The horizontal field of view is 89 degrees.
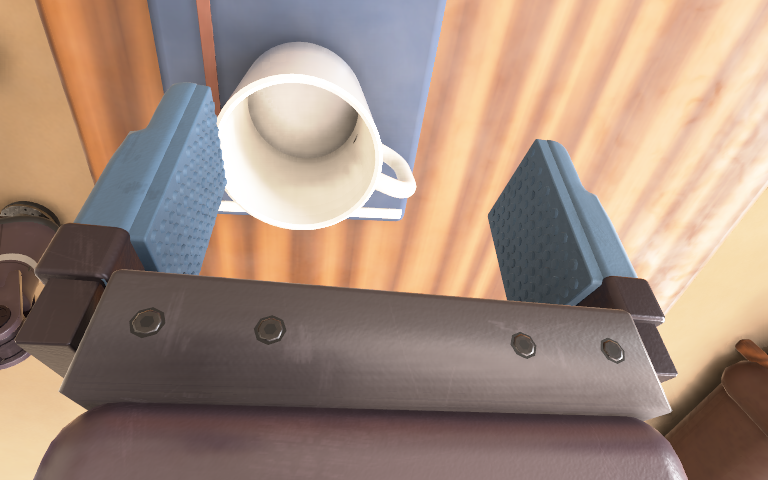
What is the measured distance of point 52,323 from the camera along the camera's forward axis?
0.06 metres

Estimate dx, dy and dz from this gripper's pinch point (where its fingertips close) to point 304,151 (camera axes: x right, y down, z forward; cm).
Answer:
(-5.8, -4.2, 17.4)

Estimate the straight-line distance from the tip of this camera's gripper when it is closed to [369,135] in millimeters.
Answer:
113

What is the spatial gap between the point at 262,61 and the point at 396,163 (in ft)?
0.35

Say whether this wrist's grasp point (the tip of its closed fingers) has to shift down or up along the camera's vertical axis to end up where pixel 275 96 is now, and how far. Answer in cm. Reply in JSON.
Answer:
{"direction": "up", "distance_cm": 7.5}

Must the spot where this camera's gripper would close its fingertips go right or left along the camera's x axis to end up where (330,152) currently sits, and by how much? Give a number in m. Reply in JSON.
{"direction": "left", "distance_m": 0.038}

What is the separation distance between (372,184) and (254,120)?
0.386 ft

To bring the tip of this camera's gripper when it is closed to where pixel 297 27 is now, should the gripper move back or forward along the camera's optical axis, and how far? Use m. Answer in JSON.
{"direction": "forward", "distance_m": 0.130}

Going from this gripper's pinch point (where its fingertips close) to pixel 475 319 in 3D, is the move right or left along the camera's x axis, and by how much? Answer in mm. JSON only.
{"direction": "right", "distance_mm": 20}

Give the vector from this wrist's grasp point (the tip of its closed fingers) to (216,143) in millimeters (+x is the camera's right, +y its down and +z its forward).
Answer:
(-46, -3, -12)

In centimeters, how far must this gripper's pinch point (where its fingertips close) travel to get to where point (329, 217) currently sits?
11.5

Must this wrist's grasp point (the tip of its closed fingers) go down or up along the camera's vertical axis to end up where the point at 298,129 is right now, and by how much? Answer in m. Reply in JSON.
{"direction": "up", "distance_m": 0.056}

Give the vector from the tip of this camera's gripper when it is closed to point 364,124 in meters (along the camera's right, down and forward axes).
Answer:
(-0.009, -0.050, 0.130)

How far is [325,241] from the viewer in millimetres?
398

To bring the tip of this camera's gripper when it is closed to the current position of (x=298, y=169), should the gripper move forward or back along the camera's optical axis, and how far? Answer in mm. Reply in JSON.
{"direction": "forward", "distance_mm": 162}

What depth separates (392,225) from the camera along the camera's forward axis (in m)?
0.40

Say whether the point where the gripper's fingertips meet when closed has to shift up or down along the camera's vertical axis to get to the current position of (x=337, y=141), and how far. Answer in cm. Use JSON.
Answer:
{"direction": "up", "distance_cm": 5.0}

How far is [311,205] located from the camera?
9.99 inches

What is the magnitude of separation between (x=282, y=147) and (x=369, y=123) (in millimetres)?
118

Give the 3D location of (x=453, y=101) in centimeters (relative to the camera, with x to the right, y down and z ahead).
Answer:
(5.8, -11.6, 33.0)
